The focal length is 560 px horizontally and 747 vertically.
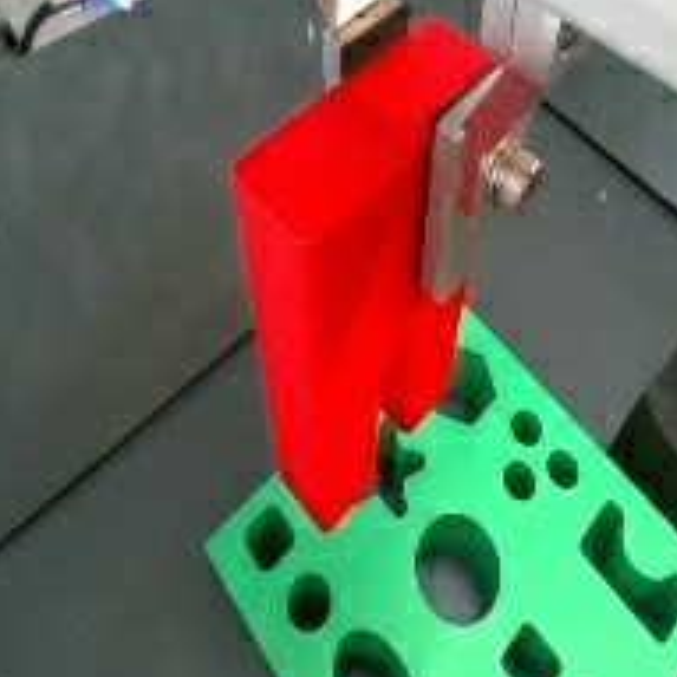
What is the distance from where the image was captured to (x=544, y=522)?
0.344m

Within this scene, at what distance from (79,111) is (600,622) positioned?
1.266 feet

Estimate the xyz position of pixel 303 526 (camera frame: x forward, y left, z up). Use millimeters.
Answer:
(346, 22, -87)

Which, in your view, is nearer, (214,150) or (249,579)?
(249,579)

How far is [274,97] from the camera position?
0.417 m

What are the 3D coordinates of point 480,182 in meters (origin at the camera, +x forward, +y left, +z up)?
(0.112, -0.029, 0.024)

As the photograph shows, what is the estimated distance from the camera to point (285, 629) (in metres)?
0.319

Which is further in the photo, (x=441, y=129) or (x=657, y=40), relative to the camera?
(x=441, y=129)

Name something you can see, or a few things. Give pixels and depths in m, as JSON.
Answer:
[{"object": "board", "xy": [462, 661], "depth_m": 0.309}]

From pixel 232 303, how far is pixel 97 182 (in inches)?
4.90

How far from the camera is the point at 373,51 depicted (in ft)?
0.439

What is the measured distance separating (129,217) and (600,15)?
350mm

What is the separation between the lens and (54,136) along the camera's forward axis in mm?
336

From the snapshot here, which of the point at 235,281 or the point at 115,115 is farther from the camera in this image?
the point at 235,281

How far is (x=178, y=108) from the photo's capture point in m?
0.375

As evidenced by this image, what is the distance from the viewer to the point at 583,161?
57.0 centimetres

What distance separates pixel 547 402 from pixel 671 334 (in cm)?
17.1

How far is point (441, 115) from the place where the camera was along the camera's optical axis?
0.122m
